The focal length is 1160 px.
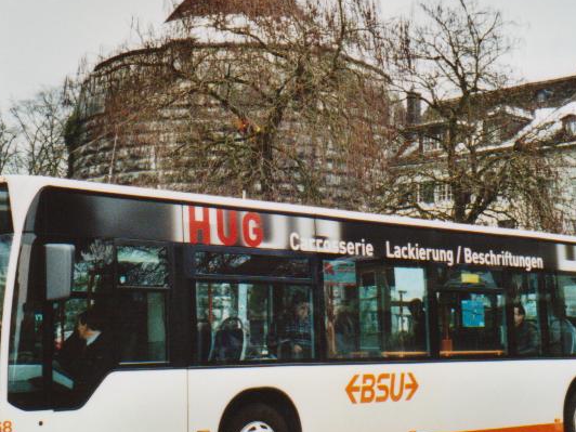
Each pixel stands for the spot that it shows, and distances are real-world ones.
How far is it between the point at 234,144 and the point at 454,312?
8728mm

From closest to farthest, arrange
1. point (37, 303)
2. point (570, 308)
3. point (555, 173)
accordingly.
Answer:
1. point (37, 303)
2. point (570, 308)
3. point (555, 173)

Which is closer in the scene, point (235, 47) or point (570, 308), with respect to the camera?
point (570, 308)

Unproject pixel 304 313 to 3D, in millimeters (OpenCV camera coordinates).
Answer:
(154, 896, 10644)

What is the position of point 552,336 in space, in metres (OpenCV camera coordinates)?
(3.08, 1.40, 13.56)

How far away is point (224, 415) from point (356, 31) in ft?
39.2

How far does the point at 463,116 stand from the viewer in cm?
2971

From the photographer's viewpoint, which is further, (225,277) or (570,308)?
(570,308)

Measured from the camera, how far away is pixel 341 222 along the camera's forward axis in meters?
11.3

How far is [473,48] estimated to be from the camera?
95.5 feet

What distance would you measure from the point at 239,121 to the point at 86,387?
40.0 ft

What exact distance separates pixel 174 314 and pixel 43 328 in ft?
4.58

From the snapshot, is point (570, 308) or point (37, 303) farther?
point (570, 308)

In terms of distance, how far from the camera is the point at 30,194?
867 cm

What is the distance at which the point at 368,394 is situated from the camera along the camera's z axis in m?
11.1

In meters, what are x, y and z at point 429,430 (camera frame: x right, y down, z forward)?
(1.44, 2.19, 11.84)

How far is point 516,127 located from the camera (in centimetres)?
2939

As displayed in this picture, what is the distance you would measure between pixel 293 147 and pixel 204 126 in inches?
64.5

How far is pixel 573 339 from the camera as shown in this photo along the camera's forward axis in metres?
13.9

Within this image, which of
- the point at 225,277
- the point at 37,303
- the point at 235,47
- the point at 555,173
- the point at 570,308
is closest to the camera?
the point at 37,303

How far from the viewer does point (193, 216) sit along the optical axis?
9893mm

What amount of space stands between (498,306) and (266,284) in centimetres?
364

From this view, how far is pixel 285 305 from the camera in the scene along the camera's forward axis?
10446 millimetres
